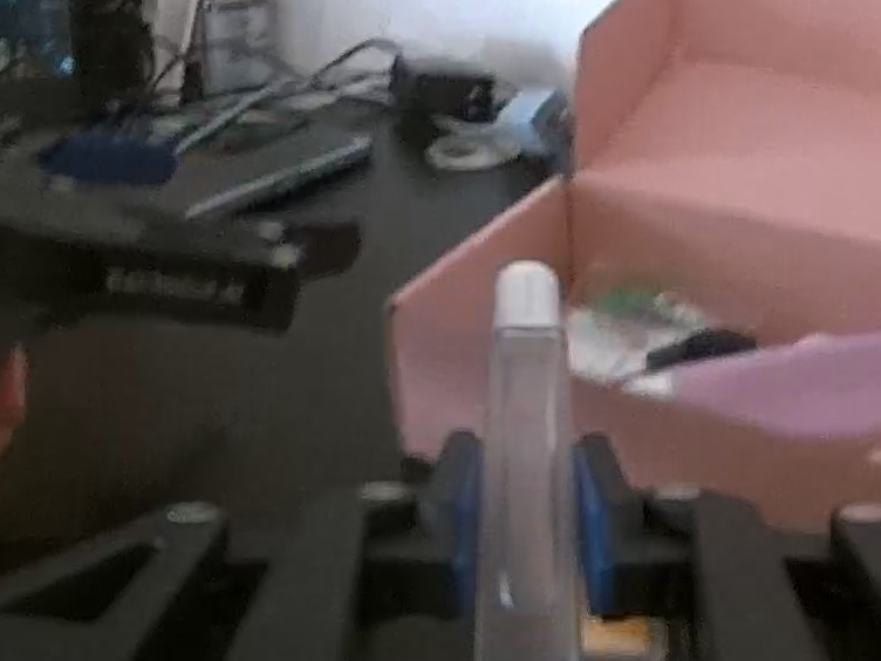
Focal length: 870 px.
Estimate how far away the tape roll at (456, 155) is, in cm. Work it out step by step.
Actual size ≈ 5.6 cm
Opposite edges: (427, 153), (518, 153)
Size in pixels = 518 - 427 = 91 px
Depth = focal length · actual size / size in pixels = 870 · 5.6 / 91 = 53.5 cm
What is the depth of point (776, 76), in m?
0.390
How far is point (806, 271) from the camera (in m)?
0.306
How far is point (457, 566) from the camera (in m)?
0.089
